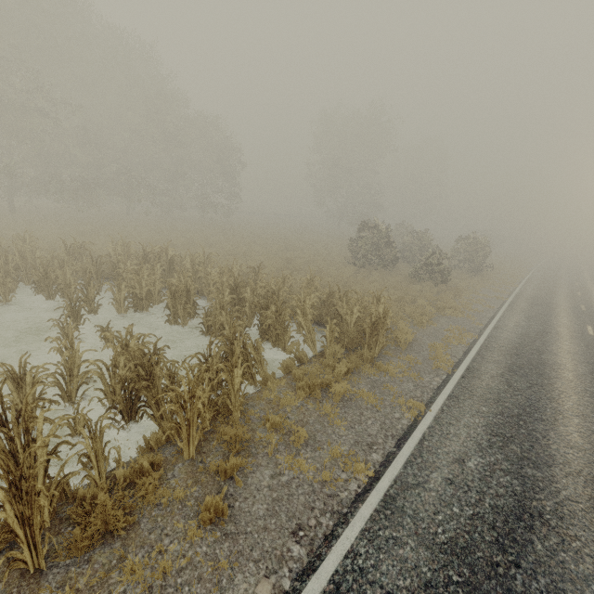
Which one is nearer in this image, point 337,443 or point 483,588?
point 483,588

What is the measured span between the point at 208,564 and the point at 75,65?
32.5m

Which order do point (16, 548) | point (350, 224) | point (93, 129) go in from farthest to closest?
point (350, 224) → point (93, 129) → point (16, 548)

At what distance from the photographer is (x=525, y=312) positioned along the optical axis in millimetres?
16391

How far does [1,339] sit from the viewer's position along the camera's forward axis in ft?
30.2

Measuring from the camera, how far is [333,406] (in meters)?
7.00

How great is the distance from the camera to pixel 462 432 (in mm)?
6523

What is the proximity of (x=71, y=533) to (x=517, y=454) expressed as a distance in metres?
7.66

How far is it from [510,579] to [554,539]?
1.21m

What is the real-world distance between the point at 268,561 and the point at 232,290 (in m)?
8.53

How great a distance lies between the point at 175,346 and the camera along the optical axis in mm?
9922

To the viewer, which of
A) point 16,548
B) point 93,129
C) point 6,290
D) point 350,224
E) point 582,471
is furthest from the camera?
point 350,224

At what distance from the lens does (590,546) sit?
174 inches

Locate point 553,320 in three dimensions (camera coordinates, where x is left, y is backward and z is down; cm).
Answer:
(-1328, -1538, 123)

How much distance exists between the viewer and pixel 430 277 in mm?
20094

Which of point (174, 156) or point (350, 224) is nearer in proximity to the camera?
point (174, 156)

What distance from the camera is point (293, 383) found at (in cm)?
783

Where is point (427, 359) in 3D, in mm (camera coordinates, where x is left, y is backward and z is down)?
(-4411, -10047, 2119)
